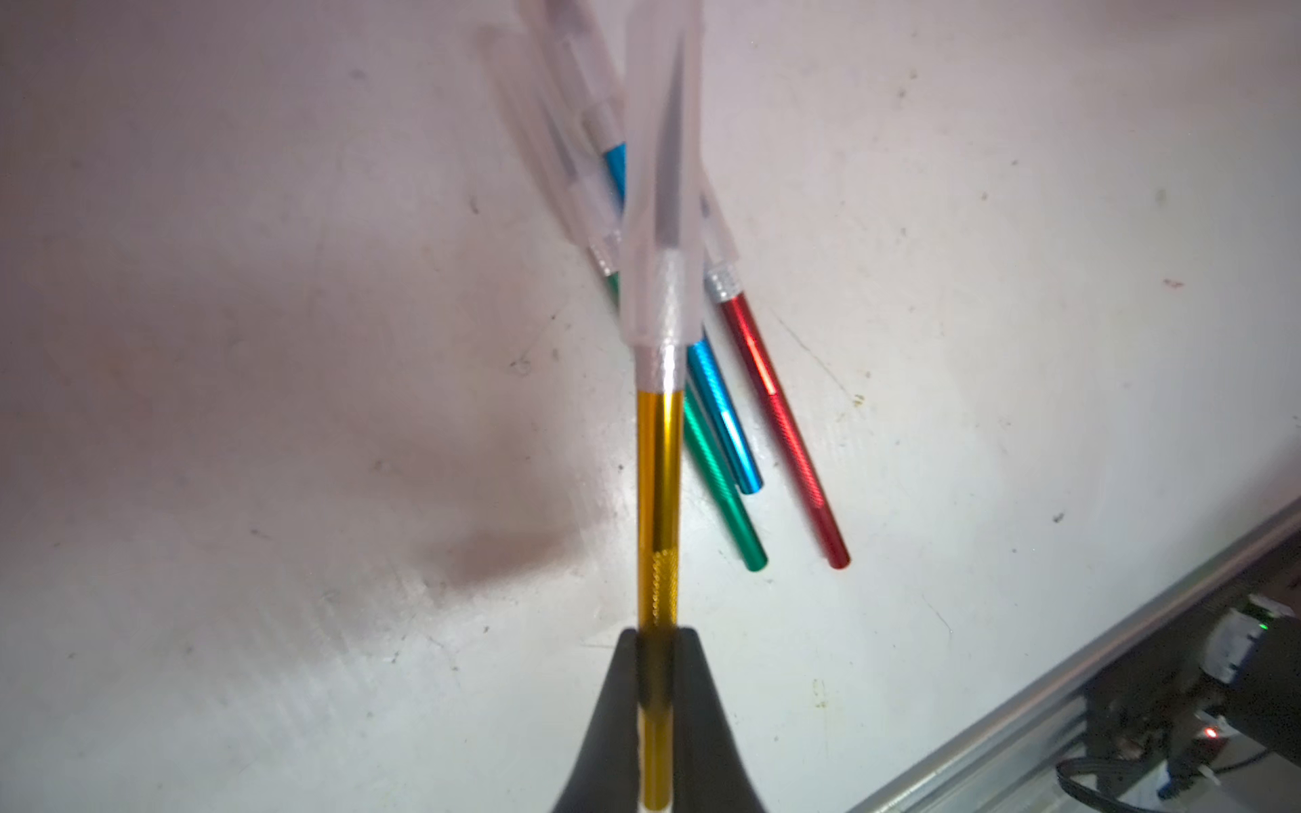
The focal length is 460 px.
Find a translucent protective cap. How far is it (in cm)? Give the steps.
Location: (576, 176)
Edges: (538, 163), (583, 141)
Size in the image = √((583 - 538)² + (163 - 141)²) = 50 px
True size ≈ 1.1 cm
Distance from the camera = focal length · true size / size in the image = 460 · 1.1 / 50 = 10.1 cm
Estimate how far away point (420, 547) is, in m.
0.112
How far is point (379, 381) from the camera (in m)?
0.102
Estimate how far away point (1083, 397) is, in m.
0.181
